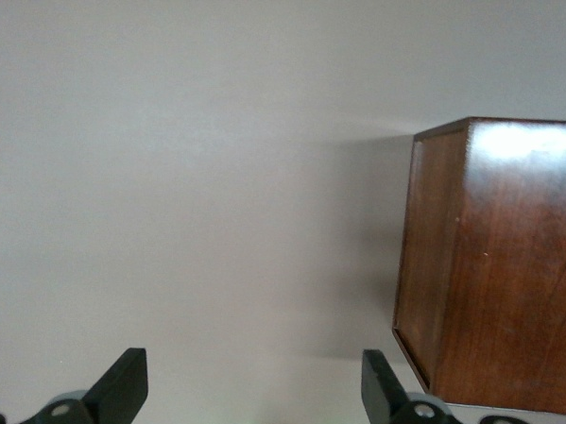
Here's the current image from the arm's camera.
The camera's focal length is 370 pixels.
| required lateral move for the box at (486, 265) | right |
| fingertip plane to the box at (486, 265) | 0.254 m |
